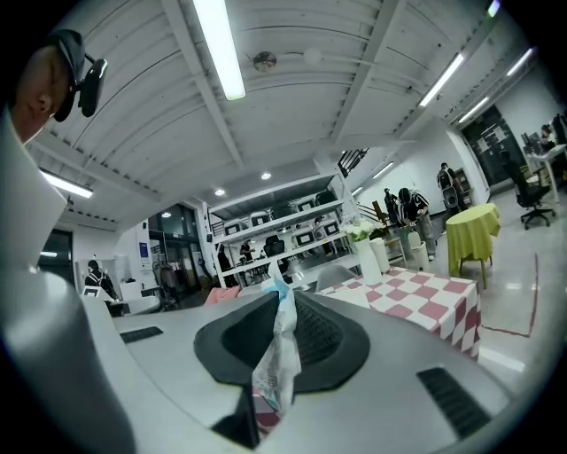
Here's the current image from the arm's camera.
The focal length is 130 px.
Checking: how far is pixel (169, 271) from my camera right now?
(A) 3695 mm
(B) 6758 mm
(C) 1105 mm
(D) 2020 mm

(A)

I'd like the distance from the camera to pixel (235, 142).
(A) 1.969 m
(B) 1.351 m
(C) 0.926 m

(A)

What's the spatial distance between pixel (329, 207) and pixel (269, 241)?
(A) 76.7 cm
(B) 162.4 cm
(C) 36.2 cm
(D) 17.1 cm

(B)

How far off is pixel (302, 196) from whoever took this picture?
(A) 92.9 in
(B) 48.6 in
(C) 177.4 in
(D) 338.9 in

(A)

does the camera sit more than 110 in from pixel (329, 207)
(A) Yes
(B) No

(B)

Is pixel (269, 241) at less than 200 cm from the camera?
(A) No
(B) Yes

(A)

